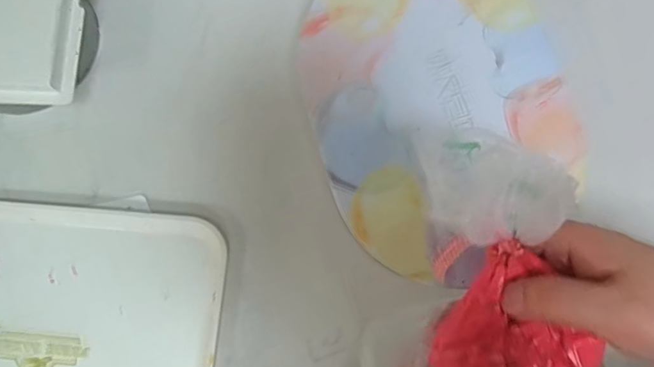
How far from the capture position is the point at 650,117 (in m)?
0.550

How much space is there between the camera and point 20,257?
53.7 centimetres

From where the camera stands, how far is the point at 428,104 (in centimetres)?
47.6

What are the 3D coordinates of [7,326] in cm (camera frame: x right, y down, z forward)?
(-33.3, 14.9, 52.6)

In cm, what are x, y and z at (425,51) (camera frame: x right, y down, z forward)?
(9.8, -13.1, 48.3)

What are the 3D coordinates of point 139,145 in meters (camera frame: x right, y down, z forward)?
(-0.208, -0.042, 0.554)

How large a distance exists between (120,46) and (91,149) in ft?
0.401

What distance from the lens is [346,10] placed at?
0.490 metres

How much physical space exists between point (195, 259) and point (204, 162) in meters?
0.107

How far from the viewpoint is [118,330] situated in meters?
0.514

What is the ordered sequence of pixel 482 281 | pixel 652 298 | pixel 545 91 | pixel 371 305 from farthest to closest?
1. pixel 371 305
2. pixel 545 91
3. pixel 482 281
4. pixel 652 298

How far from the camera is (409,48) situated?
0.483 m

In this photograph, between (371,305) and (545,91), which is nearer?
(545,91)

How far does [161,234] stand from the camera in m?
0.531

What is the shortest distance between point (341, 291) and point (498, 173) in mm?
287

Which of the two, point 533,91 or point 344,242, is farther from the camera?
point 344,242

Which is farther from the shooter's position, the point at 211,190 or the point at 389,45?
the point at 211,190

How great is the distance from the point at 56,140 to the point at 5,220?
10.2 cm

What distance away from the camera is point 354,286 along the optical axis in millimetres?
528

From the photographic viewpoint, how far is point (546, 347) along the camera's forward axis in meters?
0.266

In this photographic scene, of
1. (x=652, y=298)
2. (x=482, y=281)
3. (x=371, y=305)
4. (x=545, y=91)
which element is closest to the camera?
(x=652, y=298)

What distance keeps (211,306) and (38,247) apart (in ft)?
0.663

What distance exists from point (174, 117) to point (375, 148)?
0.234 metres
